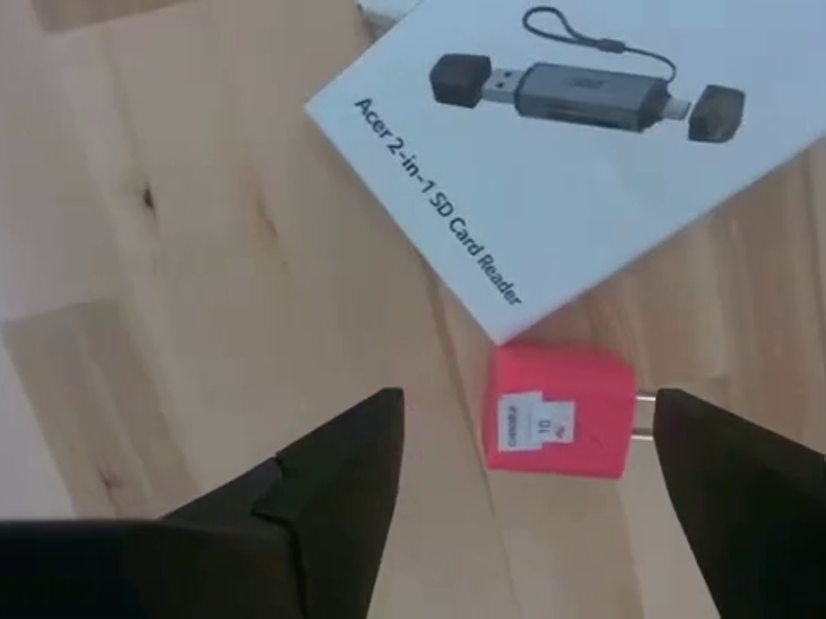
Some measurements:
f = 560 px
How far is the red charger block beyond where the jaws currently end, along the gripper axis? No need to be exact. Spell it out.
four centimetres
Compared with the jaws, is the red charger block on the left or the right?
right
